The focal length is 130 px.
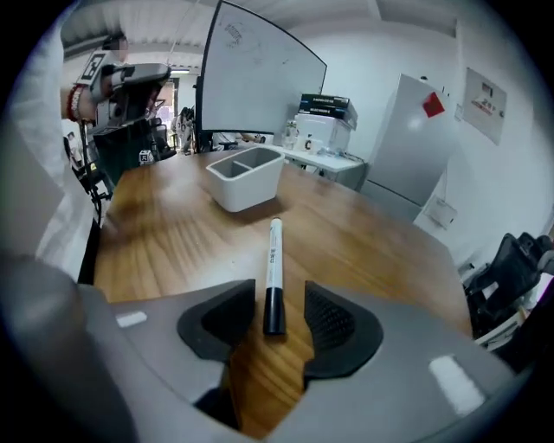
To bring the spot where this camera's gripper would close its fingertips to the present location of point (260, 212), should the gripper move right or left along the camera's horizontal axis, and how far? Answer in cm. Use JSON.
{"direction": "left", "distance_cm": 2.5}

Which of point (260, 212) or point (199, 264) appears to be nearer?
point (199, 264)

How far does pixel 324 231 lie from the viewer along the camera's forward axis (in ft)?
0.668

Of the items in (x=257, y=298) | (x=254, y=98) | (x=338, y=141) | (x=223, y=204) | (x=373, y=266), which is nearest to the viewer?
(x=257, y=298)

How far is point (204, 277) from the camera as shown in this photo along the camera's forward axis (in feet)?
0.383

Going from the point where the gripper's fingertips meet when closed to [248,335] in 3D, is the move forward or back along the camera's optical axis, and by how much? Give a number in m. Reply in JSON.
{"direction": "back", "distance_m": 0.024}

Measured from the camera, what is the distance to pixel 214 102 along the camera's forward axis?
568mm

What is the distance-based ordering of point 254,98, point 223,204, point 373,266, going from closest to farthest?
point 373,266 → point 223,204 → point 254,98

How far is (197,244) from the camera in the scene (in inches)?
5.82

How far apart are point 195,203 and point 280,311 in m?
0.223

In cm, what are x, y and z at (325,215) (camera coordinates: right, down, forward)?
(8.9, -0.3, 24.3)

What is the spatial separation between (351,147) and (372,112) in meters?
0.470

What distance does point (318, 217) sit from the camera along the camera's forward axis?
0.235 meters

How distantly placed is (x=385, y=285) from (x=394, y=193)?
101.2 centimetres

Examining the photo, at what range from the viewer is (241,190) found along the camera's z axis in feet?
0.630

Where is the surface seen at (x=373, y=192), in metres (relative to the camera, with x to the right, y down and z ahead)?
(0.729, -0.193, 0.875)

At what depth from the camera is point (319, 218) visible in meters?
0.233

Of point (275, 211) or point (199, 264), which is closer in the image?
point (199, 264)

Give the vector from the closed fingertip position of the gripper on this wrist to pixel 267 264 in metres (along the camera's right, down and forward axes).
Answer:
(-0.006, -0.001, 0.033)

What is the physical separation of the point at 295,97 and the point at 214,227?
132.5 centimetres

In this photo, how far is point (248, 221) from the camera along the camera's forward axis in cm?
19.9

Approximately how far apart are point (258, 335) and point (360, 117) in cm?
183.3

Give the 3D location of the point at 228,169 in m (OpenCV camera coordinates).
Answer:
(-0.100, -0.096, 0.243)

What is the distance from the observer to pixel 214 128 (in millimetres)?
666

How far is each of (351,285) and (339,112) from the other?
100.1 centimetres

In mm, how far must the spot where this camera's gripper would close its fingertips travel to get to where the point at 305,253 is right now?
69
